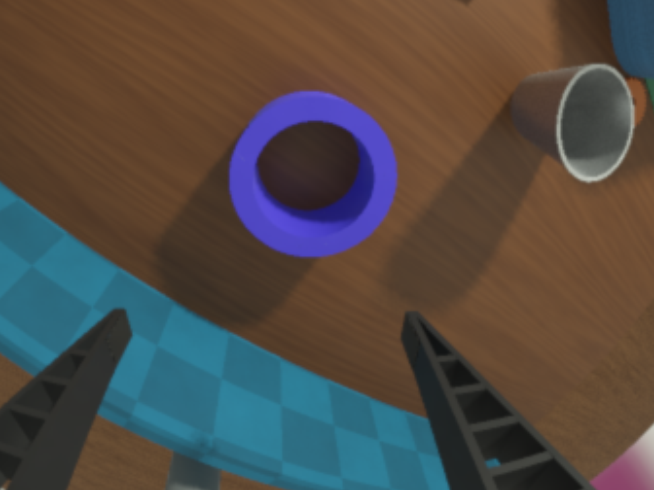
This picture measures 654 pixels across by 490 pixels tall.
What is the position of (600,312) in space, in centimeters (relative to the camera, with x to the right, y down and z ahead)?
(34.4, 9.3, 39.8)

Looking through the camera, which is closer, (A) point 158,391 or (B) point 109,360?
(B) point 109,360

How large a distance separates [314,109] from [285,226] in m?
0.080

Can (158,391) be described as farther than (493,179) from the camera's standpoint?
No

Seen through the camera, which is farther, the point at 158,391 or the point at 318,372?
the point at 318,372

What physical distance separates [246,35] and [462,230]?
23.2 centimetres

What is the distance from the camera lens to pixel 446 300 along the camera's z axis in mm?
349

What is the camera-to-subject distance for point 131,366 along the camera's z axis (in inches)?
9.13

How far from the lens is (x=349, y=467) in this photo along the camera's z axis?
28.9cm

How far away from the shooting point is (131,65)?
0.228 meters

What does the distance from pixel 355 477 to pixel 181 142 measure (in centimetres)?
29.9

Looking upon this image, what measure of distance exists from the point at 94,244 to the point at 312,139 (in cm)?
20.3

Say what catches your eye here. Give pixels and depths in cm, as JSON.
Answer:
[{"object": "cup", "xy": [582, 119], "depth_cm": 25.6}]

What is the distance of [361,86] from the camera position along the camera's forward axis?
256mm

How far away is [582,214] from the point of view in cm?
32.9

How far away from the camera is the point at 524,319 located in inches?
14.89

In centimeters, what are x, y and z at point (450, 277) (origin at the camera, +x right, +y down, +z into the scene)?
(11.2, 3.0, 33.8)

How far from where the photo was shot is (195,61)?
234 millimetres
